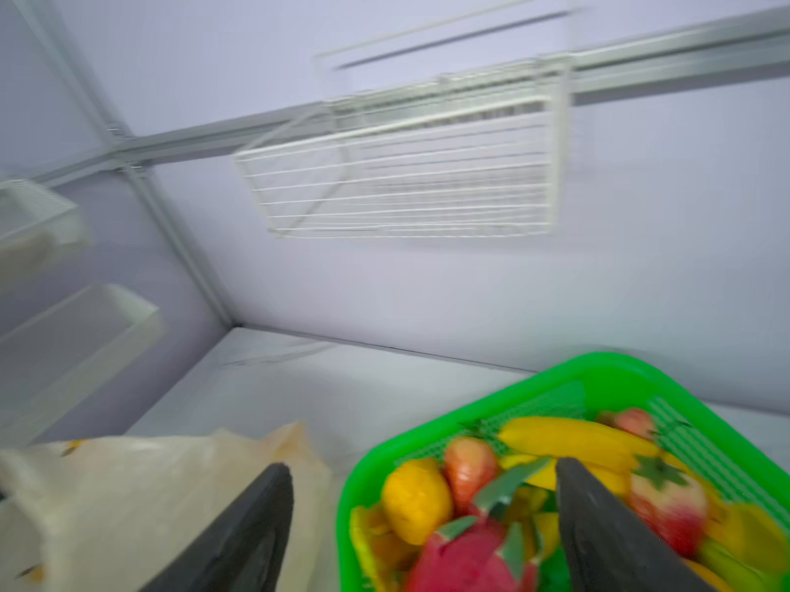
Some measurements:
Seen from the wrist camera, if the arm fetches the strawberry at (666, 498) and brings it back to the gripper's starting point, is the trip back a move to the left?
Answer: Yes
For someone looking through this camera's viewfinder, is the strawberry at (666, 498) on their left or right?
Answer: Right
